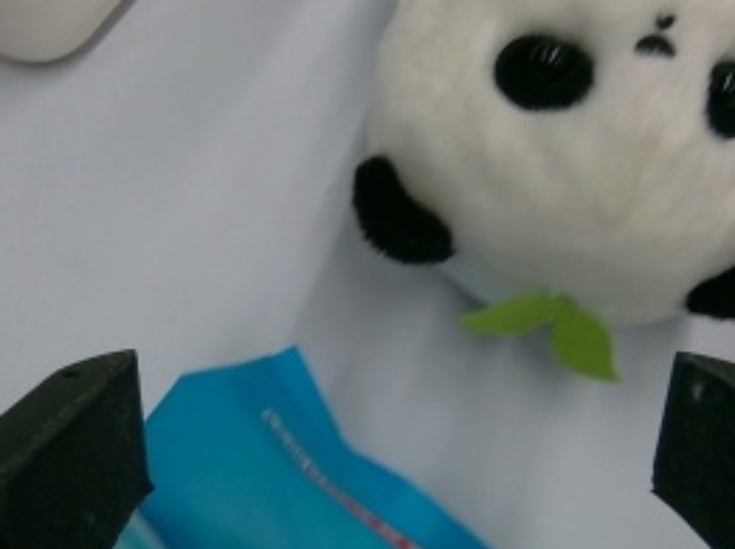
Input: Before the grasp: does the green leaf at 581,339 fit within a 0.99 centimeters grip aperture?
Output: No
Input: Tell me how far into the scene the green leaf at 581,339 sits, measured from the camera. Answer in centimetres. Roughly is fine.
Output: 20 centimeters
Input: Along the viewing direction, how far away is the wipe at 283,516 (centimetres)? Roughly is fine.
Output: 15 centimeters
